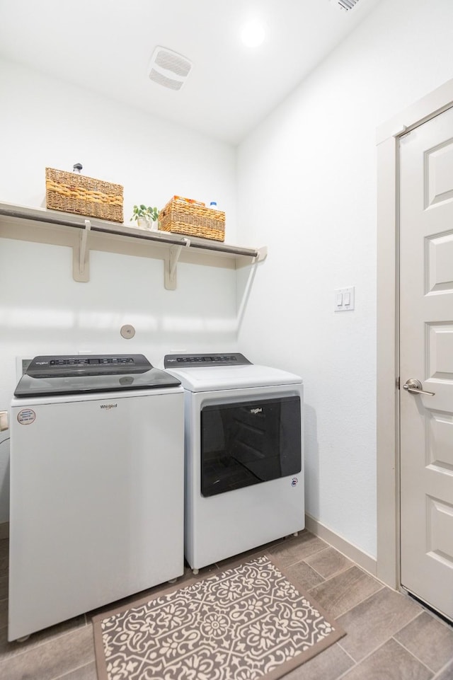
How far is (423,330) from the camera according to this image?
1319mm

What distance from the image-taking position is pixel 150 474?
1.37 meters

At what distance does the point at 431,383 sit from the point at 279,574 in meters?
1.12

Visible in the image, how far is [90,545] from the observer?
125cm

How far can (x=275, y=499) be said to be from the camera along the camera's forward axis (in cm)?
169

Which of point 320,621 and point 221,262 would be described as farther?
point 221,262

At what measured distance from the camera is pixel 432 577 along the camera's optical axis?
1282 mm

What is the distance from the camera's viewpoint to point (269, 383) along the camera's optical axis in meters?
1.67

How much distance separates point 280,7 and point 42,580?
8.68ft

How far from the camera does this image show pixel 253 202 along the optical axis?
238 cm

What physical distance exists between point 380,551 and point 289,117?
2473mm

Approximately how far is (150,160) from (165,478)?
206 cm

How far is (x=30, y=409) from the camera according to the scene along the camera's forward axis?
116cm

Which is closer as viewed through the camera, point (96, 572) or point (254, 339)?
point (96, 572)

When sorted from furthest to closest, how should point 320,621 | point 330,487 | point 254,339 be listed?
point 254,339, point 330,487, point 320,621

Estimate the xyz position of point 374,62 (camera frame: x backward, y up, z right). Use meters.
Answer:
(-1.49, 1.30, 0.69)

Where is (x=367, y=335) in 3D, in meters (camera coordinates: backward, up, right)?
(-1.54, 0.02, 0.68)

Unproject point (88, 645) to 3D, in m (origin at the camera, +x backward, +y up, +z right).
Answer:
(-1.15, -1.11, -0.50)

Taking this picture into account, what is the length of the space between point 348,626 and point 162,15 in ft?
9.18

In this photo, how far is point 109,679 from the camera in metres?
1.02

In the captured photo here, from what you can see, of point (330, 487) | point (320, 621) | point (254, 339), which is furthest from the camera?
point (254, 339)

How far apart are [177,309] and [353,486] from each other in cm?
155

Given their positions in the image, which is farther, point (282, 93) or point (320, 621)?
point (282, 93)
